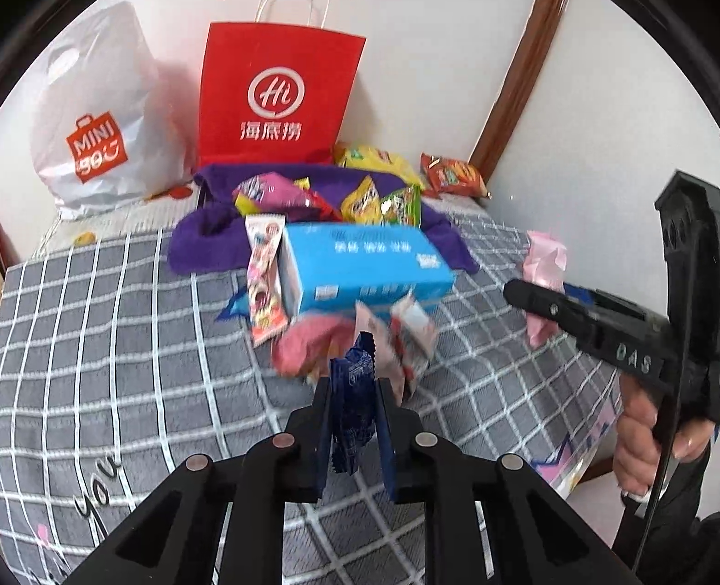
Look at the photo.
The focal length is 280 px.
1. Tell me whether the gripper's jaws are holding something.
Yes, the jaws are holding a shiny wrapped packet.
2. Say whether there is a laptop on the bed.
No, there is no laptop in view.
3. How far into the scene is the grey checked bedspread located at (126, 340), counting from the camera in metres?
0.181 m or so.
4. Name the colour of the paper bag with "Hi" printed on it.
The paper bag is red.
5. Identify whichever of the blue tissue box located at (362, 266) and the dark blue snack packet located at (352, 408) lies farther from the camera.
The blue tissue box is the farther one.
